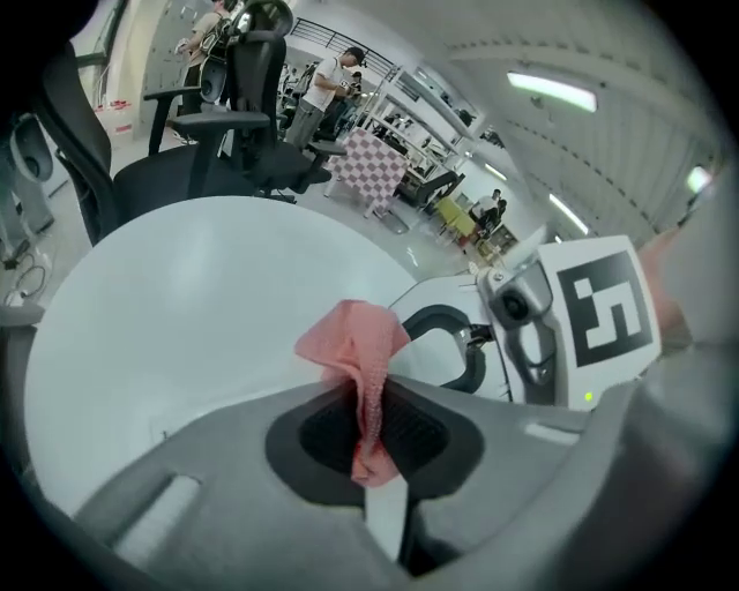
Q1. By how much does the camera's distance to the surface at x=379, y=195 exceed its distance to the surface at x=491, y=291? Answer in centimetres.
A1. Estimated 150.2 centimetres.

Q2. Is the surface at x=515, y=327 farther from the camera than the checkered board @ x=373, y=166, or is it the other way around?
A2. The checkered board @ x=373, y=166 is the more distant one.

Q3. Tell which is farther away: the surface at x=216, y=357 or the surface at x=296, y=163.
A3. The surface at x=296, y=163 is farther.

